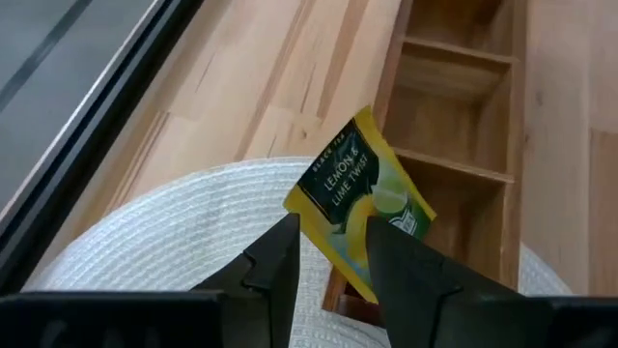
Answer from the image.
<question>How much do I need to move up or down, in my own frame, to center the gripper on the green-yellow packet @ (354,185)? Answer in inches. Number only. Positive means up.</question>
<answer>0.4</answer>
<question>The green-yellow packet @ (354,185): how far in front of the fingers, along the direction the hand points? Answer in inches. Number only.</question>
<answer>0.8</answer>
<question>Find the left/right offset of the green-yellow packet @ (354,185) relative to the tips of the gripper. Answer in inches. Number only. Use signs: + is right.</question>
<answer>0.3</answer>
